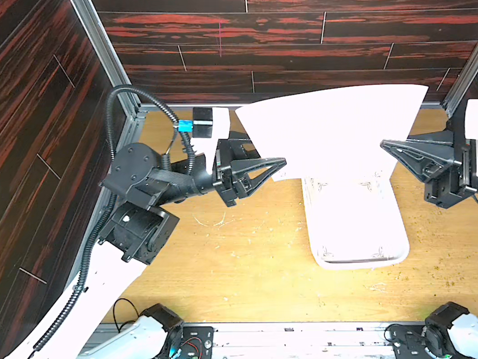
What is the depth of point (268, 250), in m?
0.893
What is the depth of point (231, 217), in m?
0.953
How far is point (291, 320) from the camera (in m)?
0.783
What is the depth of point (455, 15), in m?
0.976
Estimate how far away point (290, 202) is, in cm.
98.7
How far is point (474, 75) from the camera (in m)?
1.113
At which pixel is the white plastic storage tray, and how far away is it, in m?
(356, 222), 0.866 m
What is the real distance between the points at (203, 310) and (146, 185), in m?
0.527
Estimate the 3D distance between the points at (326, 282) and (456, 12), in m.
0.841
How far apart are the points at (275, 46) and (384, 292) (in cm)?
75.9
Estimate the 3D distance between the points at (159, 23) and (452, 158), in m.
0.895
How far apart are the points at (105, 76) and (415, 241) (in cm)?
108.0
